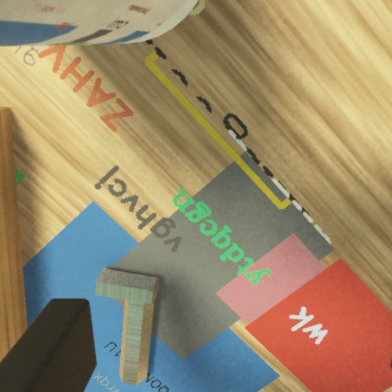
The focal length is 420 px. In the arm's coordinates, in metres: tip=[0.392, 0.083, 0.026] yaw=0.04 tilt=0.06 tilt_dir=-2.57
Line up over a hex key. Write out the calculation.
Hex key: pixel (134, 317)
Going straight down, the gripper lands at: (253, 245)
Error right in the picture ≈ -0.039 m
Error up in the picture ≈ -0.024 m
Picture right, in the arm's axes = (cos(yaw), sin(yaw)) = (cos(0.04), sin(0.04)) = (0.999, 0.040)
Picture up, in the arm's axes = (-sin(yaw), cos(yaw)) = (-0.040, 0.999)
Move = error right × picture right + error up × picture up = -0.039 × (0.999, 0.040) + (-0.024) × (-0.040, 0.999) = (-0.038, -0.026) m
Goal = tip + move = (0.392, 0.083) + (-0.038, -0.026) = (0.354, 0.057) m
Length of the move = √((-0.038)² + (-0.026)²) = 0.046 m
Lined up already (within 0.02 m)? 0.046 ≥ 0.02, so no
